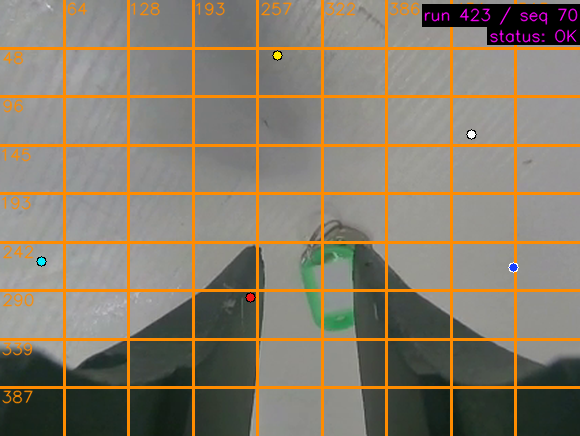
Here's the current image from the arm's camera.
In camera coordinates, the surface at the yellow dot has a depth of 152 mm.
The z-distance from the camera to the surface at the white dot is 182 mm.
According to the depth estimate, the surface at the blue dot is 229 mm from the camera.
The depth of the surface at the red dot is 112 mm.
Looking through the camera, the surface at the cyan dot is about 181 mm away.
